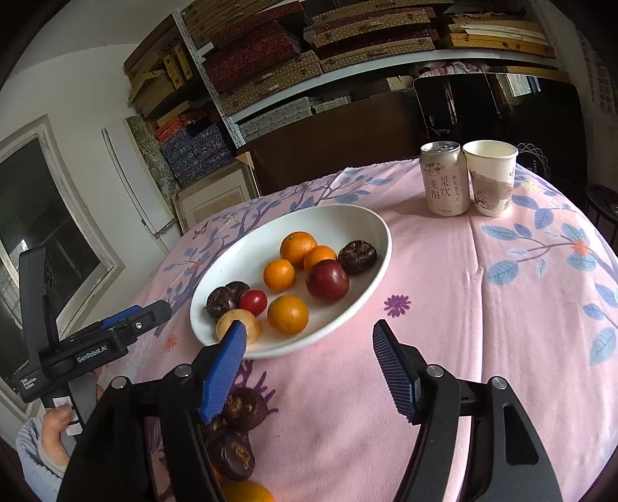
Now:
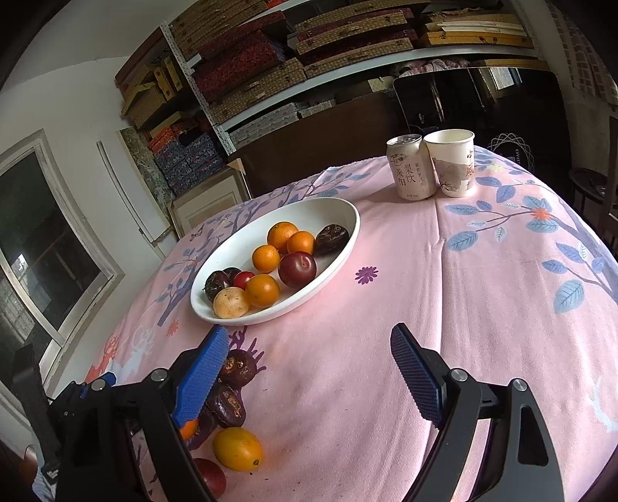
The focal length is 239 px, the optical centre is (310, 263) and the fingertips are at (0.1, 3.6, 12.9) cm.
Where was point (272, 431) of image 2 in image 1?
[286, 483]
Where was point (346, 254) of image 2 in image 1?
[376, 280]
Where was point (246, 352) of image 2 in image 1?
[254, 390]
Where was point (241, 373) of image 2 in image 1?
[250, 418]
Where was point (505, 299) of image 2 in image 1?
[546, 348]
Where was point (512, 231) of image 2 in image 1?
[553, 265]
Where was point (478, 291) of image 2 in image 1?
[520, 336]
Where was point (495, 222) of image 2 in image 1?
[536, 252]
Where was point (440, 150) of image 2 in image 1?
[481, 164]
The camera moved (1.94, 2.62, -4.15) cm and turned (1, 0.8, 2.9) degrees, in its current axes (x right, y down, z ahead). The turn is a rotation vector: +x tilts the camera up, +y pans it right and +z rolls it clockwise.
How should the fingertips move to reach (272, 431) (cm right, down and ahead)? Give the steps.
In image 1: (286, 483)
Lens distortion: too large to triangulate
Depth ≈ 15.3 cm
Right of the camera ≈ -3.0 cm
Down from the camera ≈ 13.3 cm
From the fingertips = (right, down, depth) − fingertips = (-3.0, 13.3, 15.3) − (0.1, 3.6, 12.9) = (-3.1, 9.7, 2.4) cm
Would the fingertips close on that exact spot? no
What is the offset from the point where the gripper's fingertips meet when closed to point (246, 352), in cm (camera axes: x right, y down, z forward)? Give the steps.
In image 1: (254, 390)
Lens distortion: too large to triangulate
Depth ≈ 21.2 cm
Right of the camera ≈ -6.2 cm
Down from the camera ≈ 8.6 cm
From the fingertips = (right, down, depth) − fingertips = (-6.2, 8.6, 21.2) − (0.1, 3.6, 12.9) = (-6.3, 5.0, 8.3) cm
Would the fingertips close on that exact spot? no
